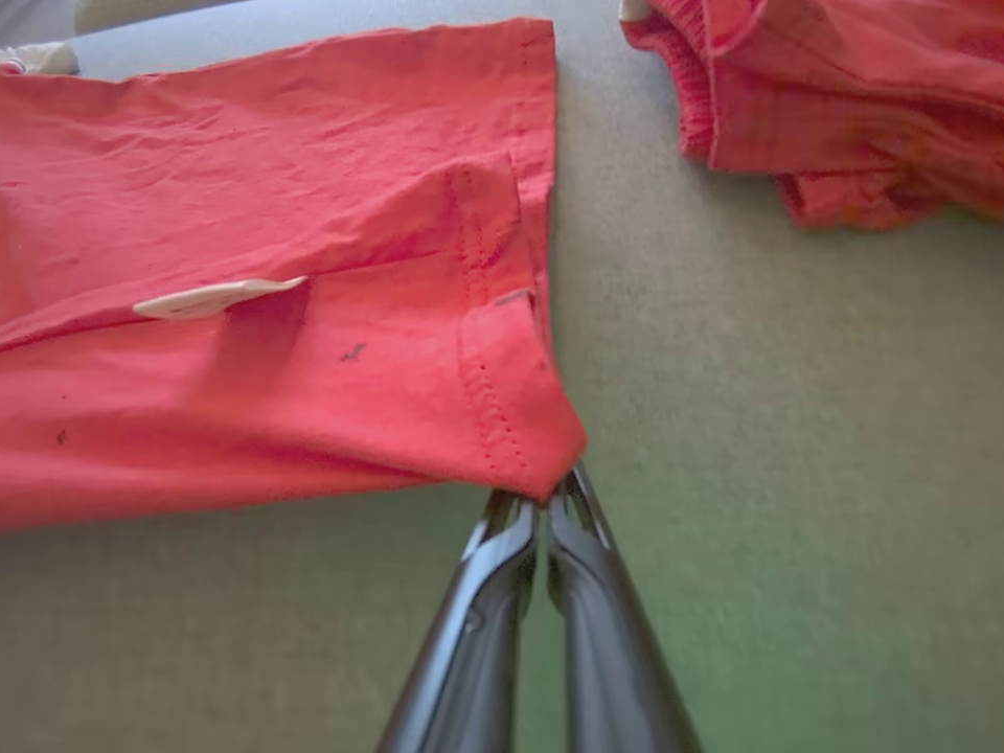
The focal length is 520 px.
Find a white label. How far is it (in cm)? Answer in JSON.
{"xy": [214, 299], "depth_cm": 16.3}
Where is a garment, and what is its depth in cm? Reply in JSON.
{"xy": [179, 209], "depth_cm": 19.7}
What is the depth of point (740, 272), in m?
0.167
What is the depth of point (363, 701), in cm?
13.1
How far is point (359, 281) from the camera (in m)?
0.171
